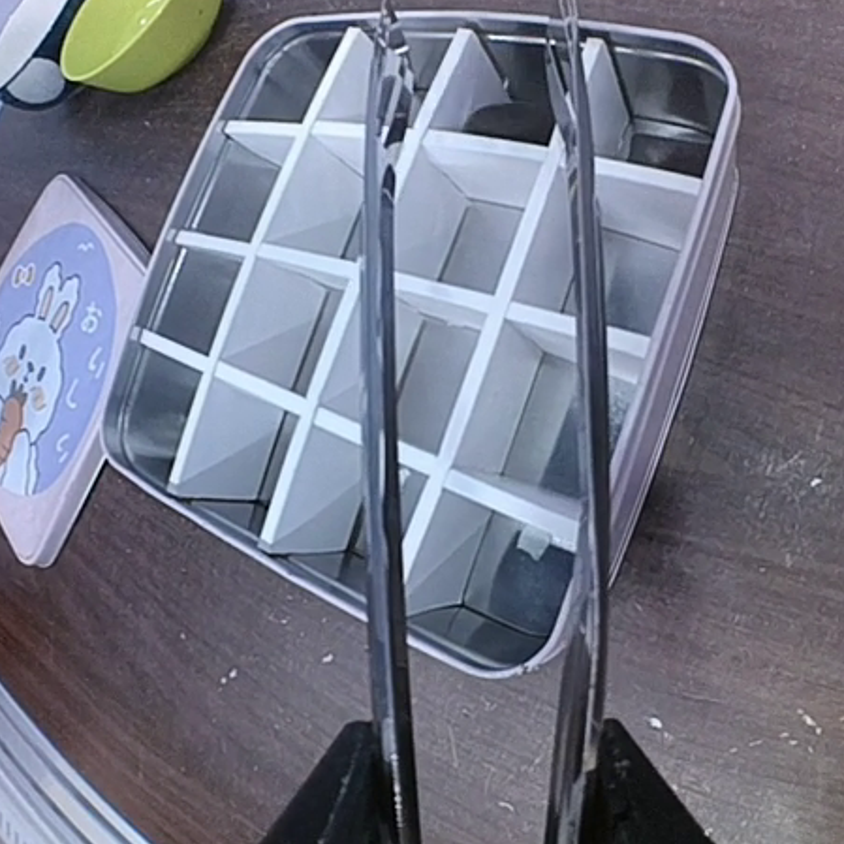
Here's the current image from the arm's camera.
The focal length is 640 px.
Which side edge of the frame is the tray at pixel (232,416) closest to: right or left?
Left
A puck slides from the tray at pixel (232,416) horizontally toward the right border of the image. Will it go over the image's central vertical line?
Yes
